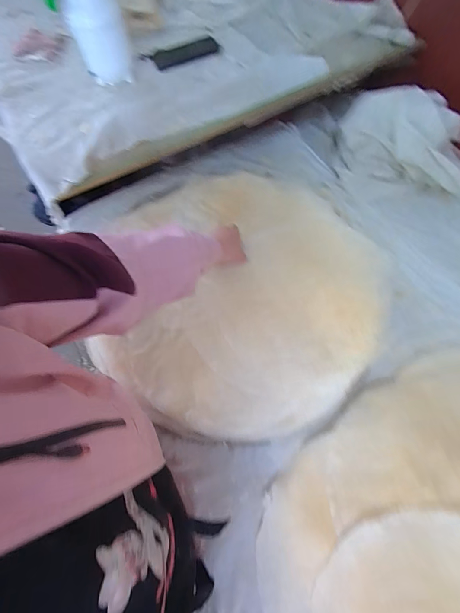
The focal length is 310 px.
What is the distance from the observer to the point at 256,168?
82.9 centimetres

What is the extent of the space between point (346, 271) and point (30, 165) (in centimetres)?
67.6

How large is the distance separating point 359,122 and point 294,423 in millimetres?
671

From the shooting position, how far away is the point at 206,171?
2.724 feet

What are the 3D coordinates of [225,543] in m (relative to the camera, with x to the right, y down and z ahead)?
(-0.007, 0.379, 0.496)

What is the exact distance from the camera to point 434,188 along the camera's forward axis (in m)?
0.73

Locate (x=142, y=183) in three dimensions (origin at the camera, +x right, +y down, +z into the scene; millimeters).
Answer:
(-239, -337, 844)

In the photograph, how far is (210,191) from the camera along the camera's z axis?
2.459ft

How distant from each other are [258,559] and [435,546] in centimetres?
25.2

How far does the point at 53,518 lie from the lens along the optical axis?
19.1 centimetres

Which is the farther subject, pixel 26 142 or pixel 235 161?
pixel 235 161

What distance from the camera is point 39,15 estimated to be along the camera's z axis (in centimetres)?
93.4

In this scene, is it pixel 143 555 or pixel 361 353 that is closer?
pixel 143 555

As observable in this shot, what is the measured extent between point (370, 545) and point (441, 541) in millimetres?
93

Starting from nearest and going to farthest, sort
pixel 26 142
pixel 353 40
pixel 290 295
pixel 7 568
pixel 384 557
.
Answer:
pixel 7 568
pixel 384 557
pixel 290 295
pixel 26 142
pixel 353 40

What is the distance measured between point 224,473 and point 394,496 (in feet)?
0.88

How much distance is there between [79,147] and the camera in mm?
644

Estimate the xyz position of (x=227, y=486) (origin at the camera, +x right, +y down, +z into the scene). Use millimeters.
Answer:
(-5, 306, 526)

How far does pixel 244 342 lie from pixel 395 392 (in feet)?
0.95

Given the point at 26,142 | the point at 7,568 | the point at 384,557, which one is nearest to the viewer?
the point at 7,568

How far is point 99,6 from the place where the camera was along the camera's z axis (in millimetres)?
594

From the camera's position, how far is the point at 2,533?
16.4cm
